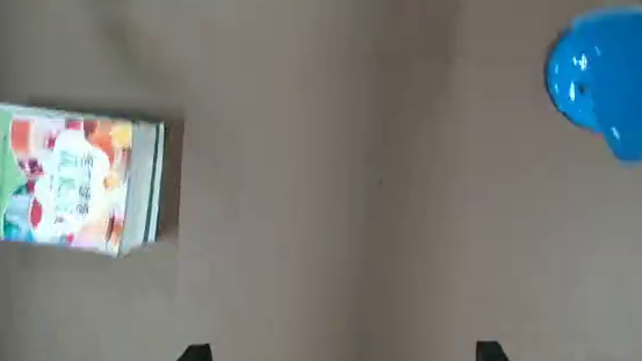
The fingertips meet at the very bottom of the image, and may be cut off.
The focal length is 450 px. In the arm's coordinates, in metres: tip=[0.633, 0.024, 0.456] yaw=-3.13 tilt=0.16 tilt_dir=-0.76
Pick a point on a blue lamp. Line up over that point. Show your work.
Blue lamp: at (635, 74)
Where the gripper would land: (407, 227)
Offset right in the picture ≈ 0.150 m
Offset up in the picture ≈ 0.120 m
Picture right, in the arm's axes = (cos(yaw), sin(yaw)) = (cos(-3.13), sin(-3.13)) = (-1.000, -0.012)
Picture up, in the arm's axes = (-sin(yaw), cos(yaw)) = (0.012, -1.000)
Move = offset right · picture right + offset up · picture up = 0.150 · (-1.000, -0.012) + 0.120 · (0.012, -1.000) = (-0.149, -0.122) m
Goal = tip + move = (0.633, 0.024) + (-0.149, -0.122) = (0.484, -0.098) m
Distance to move = √((-0.149)² + (-0.122)²) = 0.193 m
Already lined up (within 0.02 m)? 0.193 ≥ 0.02, so no
